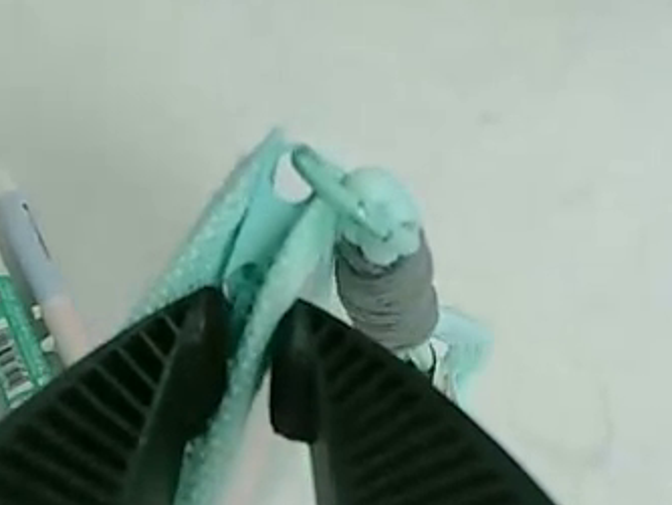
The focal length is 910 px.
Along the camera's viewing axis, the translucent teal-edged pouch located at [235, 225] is 0.152 metres out.
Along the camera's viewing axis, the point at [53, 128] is 0.354 metres out.
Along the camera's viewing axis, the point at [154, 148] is 0.352 metres out.
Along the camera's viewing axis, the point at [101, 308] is 0.330 metres out.
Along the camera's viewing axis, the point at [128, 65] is 0.364 metres out.
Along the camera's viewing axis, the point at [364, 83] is 0.365 metres out.
